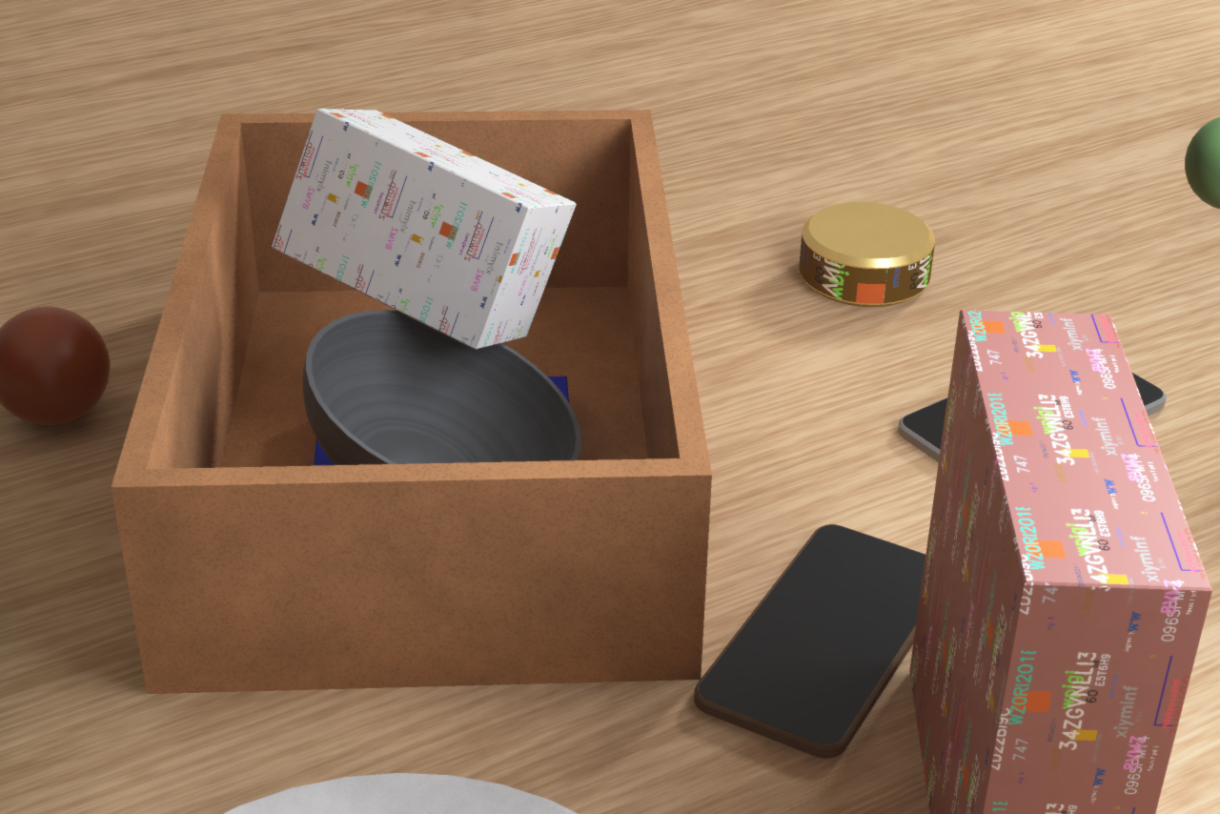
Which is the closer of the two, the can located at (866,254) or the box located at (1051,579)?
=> the box
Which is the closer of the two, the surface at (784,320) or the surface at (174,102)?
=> the surface at (784,320)
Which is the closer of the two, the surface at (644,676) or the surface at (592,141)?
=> the surface at (644,676)
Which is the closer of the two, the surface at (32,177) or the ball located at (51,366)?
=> the ball located at (51,366)
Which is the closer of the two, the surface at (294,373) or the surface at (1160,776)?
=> the surface at (1160,776)
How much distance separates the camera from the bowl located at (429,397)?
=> 97.2 centimeters
